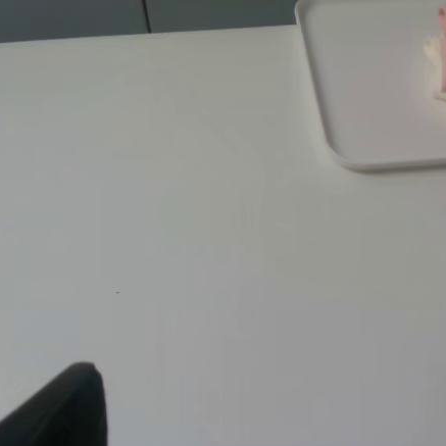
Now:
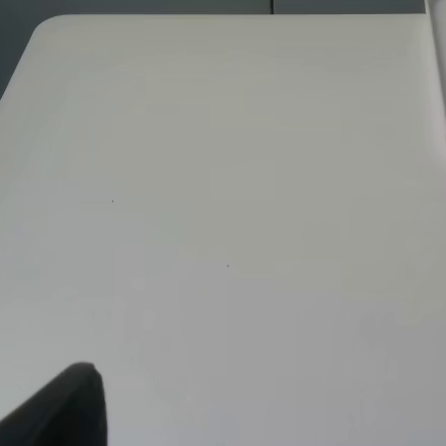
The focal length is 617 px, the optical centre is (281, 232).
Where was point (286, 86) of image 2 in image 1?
[164, 102]
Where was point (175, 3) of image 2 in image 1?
[46, 25]
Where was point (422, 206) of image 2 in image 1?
[304, 211]
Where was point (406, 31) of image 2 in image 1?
[280, 41]
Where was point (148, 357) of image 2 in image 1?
hidden
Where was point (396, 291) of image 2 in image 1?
[284, 296]
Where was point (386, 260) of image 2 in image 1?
[273, 267]
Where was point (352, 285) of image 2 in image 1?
[241, 295]
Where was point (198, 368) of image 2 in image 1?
hidden
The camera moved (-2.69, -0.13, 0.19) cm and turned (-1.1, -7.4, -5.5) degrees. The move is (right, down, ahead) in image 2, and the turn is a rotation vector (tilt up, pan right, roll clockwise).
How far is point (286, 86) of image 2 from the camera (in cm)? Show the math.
Match in image 1: (164, 102)
Lens distortion: small
Without the rotation = (164, 102) rotated by (1.1, 7.4, 5.5) degrees = (258, 85)
Shift in x = 258 - 286 = -28 px
Pixels from centre = 258 - 281 = -23 px
Depth = (focal length * move right - pixels from centre * move ahead) / shift = (617 * (-2.69) - (-23) * 0.19) / (-28) = (-1659.73 - (-4.37)) / (-28) = -1655.36 / (-28) = 59.1 cm
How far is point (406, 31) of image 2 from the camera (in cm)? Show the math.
Match in image 1: (280, 41)
Lens distortion: small
Without the rotation = (280, 41) rotated by (1.1, 7.4, 5.5) degrees = (380, 31)
Shift in x = 380 - 406 = -26 px
Pixels from centre = 380 - 281 = 99 px
Depth = (focal length * move right - pixels from centre * move ahead) / shift = (617 * (-2.69) - 99 * 0.19) / (-26) = (-1659.73 - 18.81) / (-26) = -1678.54 / (-26) = 64.6 cm
